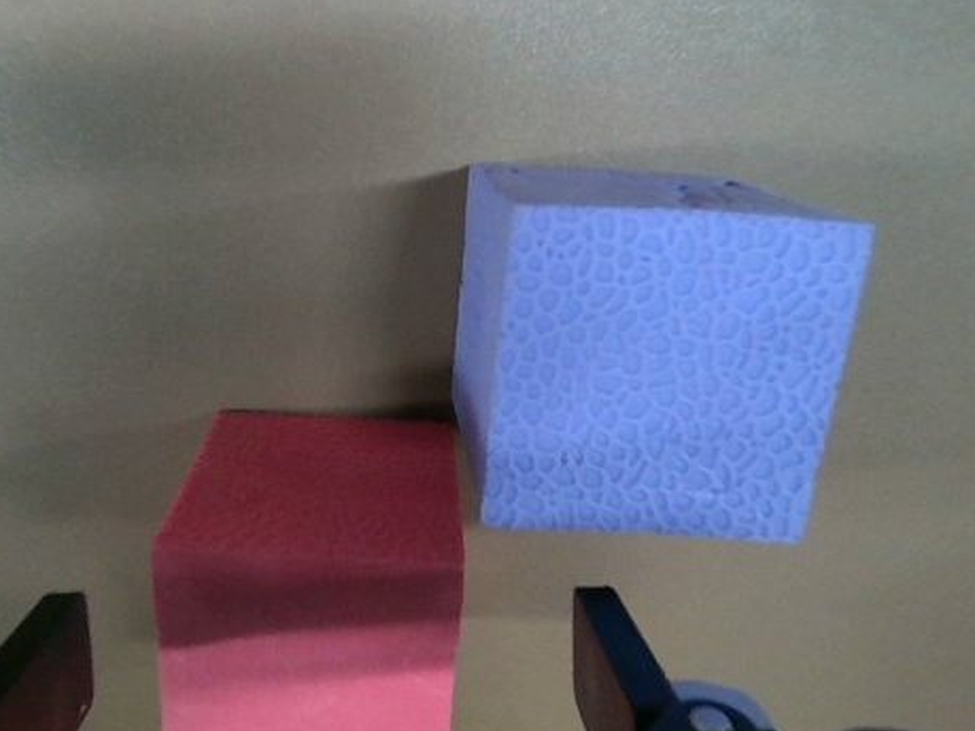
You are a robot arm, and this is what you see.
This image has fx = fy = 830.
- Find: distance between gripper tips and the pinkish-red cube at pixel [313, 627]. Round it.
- 1 cm
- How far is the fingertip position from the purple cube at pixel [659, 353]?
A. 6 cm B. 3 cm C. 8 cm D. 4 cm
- C
